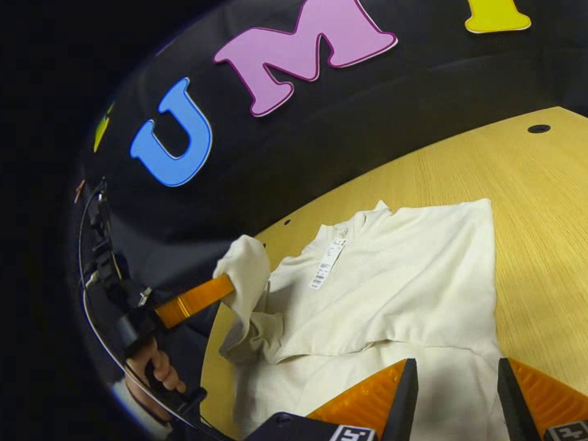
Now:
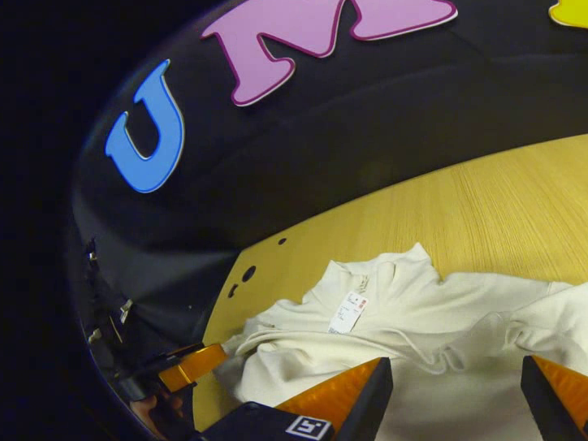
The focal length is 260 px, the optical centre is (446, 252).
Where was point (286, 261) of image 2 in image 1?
[291, 233]
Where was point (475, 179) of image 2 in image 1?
[429, 159]
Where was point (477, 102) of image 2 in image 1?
[424, 102]
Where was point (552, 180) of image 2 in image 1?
[482, 151]
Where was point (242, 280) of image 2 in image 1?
hidden
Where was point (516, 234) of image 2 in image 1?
[449, 186]
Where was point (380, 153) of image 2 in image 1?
[358, 146]
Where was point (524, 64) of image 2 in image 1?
[454, 69]
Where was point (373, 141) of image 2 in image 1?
[352, 138]
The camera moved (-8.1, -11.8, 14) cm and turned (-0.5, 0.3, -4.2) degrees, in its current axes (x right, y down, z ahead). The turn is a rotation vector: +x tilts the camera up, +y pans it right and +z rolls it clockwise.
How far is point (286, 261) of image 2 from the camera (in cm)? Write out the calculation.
In image 1: (291, 233)
Lens distortion: too large to triangulate
Depth by eye ≈ 48.1 cm
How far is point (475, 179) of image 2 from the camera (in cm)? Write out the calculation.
In image 1: (429, 159)
Lens distortion: too large to triangulate
Depth by eye ≈ 46.9 cm
